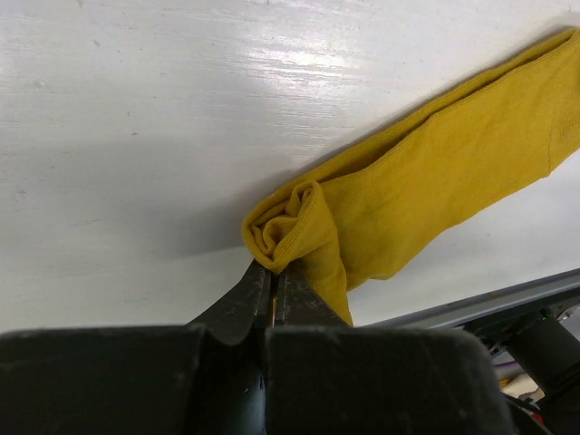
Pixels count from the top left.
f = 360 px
Input: what is distance of the table seen at (137, 136) to the camera
Answer in cm.
Output: 10.6 centimetres
Input: Which of the yellow sock seen at (435, 181) or the surface at (64, 51) is the shorter distance from the camera?
Output: the surface at (64, 51)
Input: What is the depth value of the surface at (324, 296)? Answer in cm.
Output: 15.3 centimetres
Input: Give the depth of the surface at (282, 240) relative to the camera. Answer in cm.
Output: 12.7 centimetres
Input: Quick one: the surface at (102, 140) nearer the lens than the surface at (545, 110)? (yes/no)
Output: yes
